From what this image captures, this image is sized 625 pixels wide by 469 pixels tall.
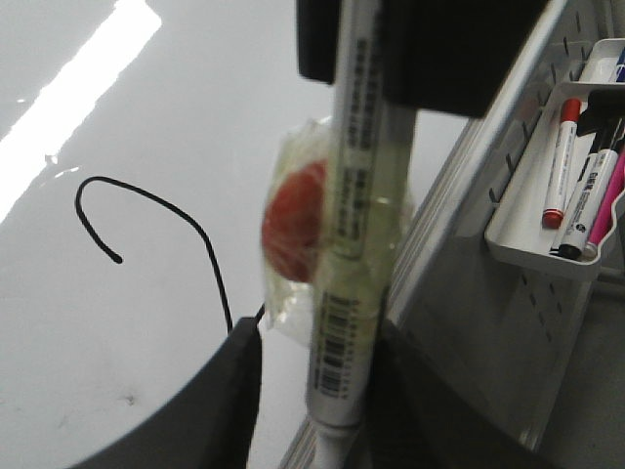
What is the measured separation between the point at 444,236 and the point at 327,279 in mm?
176

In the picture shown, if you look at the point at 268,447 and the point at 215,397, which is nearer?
the point at 215,397

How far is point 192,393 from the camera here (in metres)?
0.079

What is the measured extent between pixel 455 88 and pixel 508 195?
1.251 ft

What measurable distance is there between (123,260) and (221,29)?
137 millimetres

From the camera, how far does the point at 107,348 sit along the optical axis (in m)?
0.204

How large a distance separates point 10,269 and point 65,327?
0.034 m

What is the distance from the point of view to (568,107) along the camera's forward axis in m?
0.464

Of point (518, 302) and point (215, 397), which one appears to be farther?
point (518, 302)

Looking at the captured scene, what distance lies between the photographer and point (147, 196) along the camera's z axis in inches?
8.88

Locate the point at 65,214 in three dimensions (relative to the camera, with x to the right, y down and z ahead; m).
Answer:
(-0.110, 0.000, 0.215)

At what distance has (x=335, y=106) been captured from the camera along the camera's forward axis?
0.077m

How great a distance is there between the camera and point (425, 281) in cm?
24.0

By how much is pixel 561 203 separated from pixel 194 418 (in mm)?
398

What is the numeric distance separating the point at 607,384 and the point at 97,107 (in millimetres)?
983

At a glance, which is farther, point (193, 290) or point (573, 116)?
point (573, 116)

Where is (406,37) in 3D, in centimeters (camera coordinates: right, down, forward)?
(1.3, -2.5, 6.8)

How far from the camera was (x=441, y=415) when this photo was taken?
0.075 metres

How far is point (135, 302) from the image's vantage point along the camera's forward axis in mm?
213

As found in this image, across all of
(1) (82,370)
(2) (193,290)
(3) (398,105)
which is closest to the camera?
(3) (398,105)

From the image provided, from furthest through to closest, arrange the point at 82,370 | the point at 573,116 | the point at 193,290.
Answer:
1. the point at 573,116
2. the point at 193,290
3. the point at 82,370

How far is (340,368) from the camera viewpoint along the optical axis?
95 millimetres

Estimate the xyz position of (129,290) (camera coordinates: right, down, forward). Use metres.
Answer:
(-0.081, 0.033, 0.213)
